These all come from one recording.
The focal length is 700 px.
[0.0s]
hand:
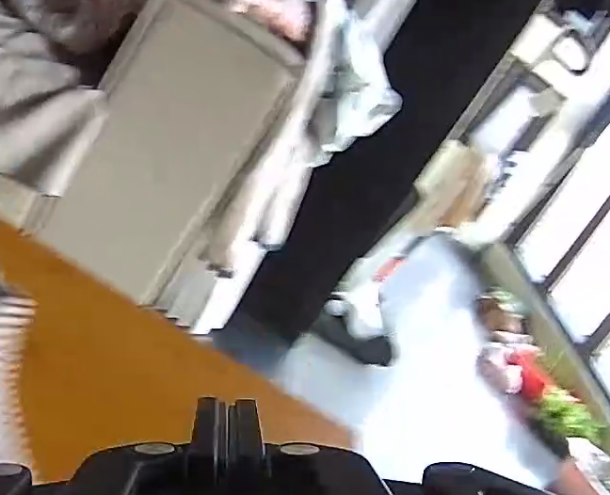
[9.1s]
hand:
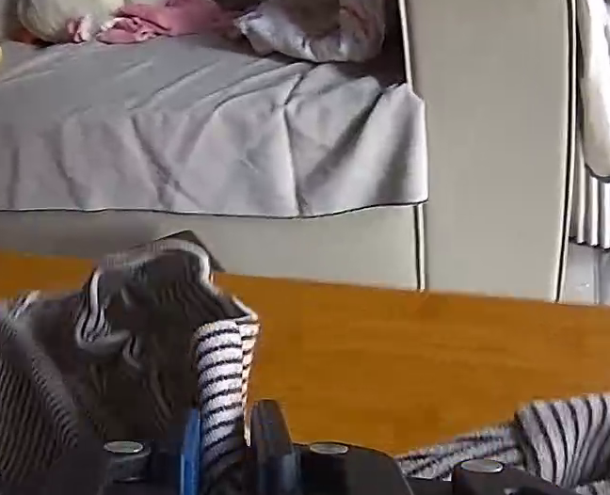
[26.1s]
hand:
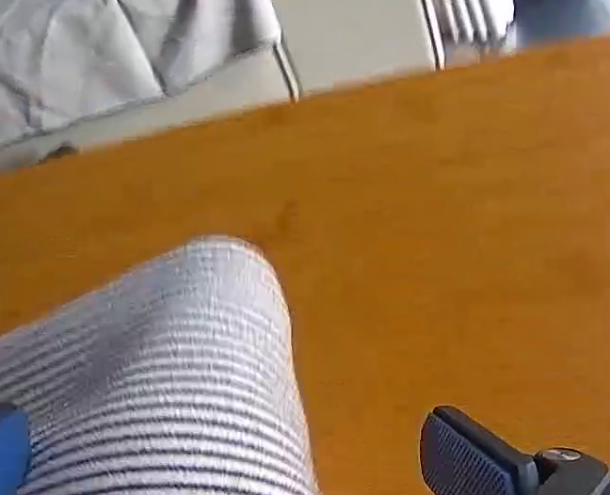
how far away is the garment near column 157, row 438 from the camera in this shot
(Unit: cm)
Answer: Approx. 13.0 centimeters.
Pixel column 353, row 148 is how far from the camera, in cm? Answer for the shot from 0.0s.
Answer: Approx. 154.2 centimeters.
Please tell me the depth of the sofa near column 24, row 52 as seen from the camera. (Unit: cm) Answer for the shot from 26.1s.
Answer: Approx. 102.3 centimeters.
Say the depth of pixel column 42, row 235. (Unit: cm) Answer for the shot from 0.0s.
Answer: Approx. 105.7 centimeters.
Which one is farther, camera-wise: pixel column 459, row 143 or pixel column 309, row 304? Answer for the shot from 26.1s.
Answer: Pixel column 459, row 143.
